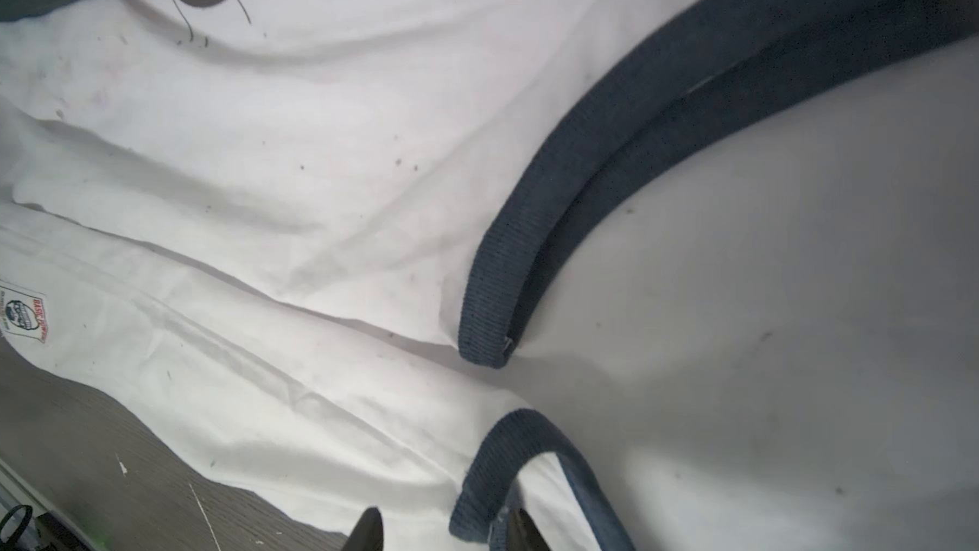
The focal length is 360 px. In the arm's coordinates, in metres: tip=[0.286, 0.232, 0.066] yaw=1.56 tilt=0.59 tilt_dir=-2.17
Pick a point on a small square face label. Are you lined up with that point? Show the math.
Small square face label: at (23, 305)
Spot straight below the gripper: (501, 453)
Offset right in the picture ≈ -0.419 m
Offset up in the picture ≈ 0.024 m
Picture right, in the arm's axes = (cos(yaw), sin(yaw)) = (cos(1.56), sin(1.56)) = (0.011, 1.000)
Picture up, in the arm's axes = (-sin(yaw), cos(yaw)) = (-1.000, 0.011)
Move = offset right × picture right + offset up × picture up = -0.419 × (0.011, 1.000) + 0.024 × (-1.000, 0.011) = (-0.029, -0.419) m
Target = tip + move = (0.286, 0.232) + (-0.029, -0.419) = (0.257, -0.187) m
Length of the move = √((-0.029)² + (-0.419)²) = 0.420 m
Lined up (within 0.02 m)? 0.420 ≥ 0.02, so no
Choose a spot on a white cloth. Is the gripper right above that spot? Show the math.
White cloth: at (761, 377)
Spot straight below the gripper: (501, 453)
Offset right in the picture ≈ 0.070 m
Offset up in the picture ≈ 0.033 m
Picture right, in the arm's axes = (cos(yaw), sin(yaw)) = (cos(1.56), sin(1.56)) = (0.011, 1.000)
Picture up, in the arm's axes = (-sin(yaw), cos(yaw)) = (-1.000, 0.011)
Move = offset right × picture right + offset up × picture up = 0.070 × (0.011, 1.000) + 0.033 × (-1.000, 0.011) = (-0.032, 0.070) m
Target = tip + move = (0.286, 0.232) + (-0.032, 0.070) = (0.254, 0.302) m
Length of the move = √((-0.032)² + 0.070²) = 0.077 m
Lined up (within 0.02 m)? 0.077 ≥ 0.02, so no
